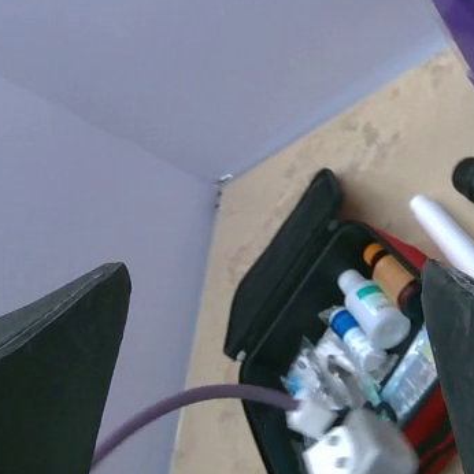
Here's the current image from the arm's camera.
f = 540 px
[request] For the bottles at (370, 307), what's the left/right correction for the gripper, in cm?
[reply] Right: 9.9cm.
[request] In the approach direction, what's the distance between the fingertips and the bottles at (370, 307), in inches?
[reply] About 7.9in.
